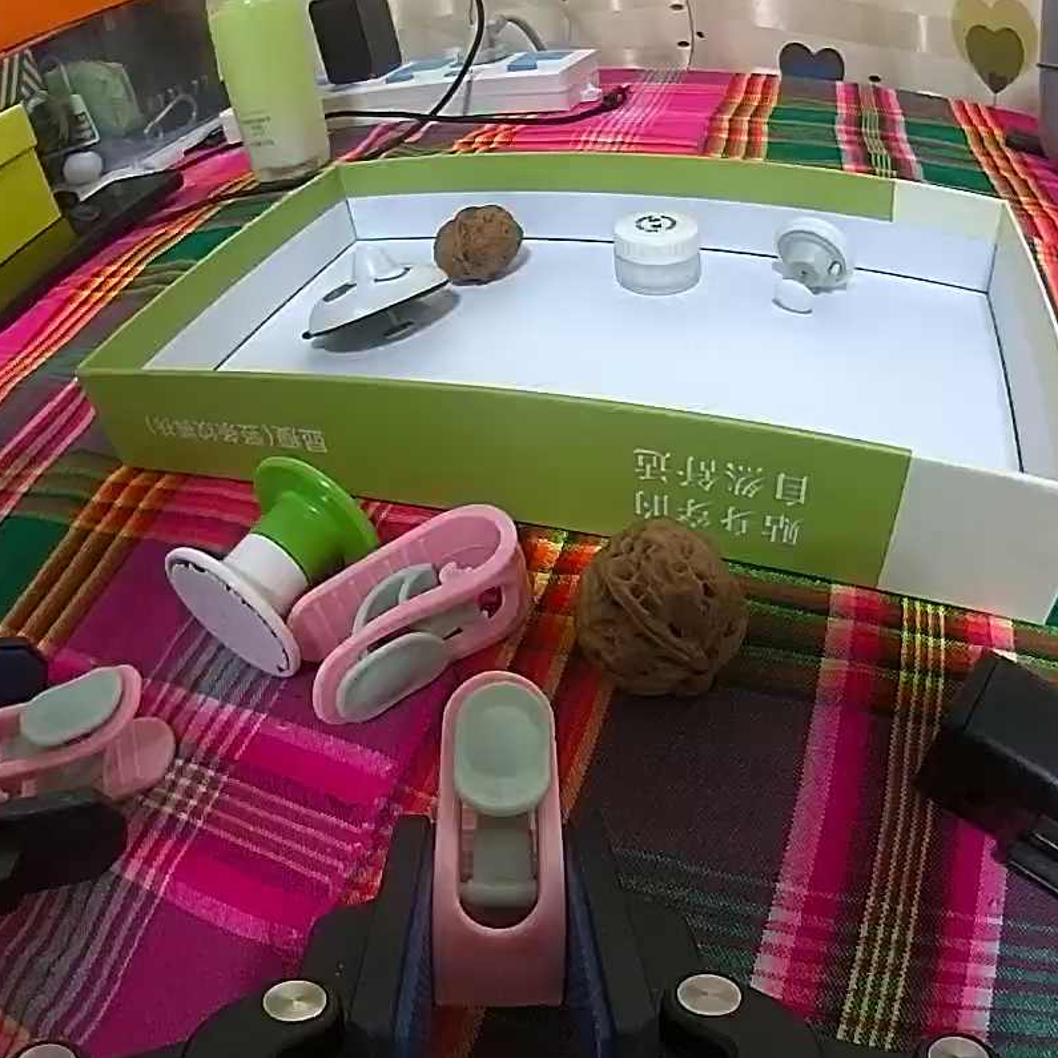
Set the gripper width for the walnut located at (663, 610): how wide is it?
Around 0.027 metres
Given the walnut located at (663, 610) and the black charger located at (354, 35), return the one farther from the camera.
The black charger
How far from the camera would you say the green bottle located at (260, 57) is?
Around 0.334 metres
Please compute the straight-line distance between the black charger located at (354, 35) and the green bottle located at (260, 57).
Around 0.118 metres
